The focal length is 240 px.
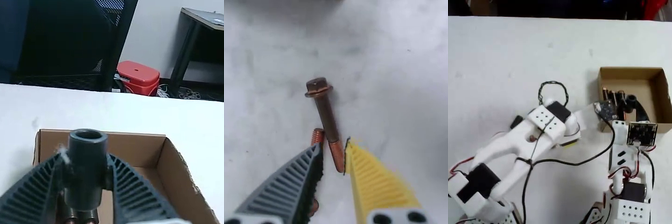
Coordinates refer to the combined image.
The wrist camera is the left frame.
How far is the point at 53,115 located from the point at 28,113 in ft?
0.12

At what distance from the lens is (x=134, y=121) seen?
397 millimetres

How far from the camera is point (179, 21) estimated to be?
177.5 centimetres

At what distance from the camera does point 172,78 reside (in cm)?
184.6

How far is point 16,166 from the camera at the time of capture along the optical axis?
0.27m

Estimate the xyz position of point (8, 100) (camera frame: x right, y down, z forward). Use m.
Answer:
(-0.165, -0.018, 0.383)

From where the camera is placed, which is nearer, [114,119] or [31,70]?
[114,119]

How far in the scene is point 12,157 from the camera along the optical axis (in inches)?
11.16

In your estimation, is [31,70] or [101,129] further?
[31,70]

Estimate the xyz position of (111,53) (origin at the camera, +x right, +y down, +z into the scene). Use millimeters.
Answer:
(-2, -150, 639)

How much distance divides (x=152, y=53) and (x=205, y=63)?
15.79 inches

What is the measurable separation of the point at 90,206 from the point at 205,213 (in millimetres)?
133

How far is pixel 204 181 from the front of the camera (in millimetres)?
309

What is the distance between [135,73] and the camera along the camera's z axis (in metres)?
1.30

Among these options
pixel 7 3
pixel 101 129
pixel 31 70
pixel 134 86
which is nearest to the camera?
pixel 101 129

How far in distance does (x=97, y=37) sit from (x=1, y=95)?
0.947 feet

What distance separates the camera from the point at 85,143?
120 millimetres
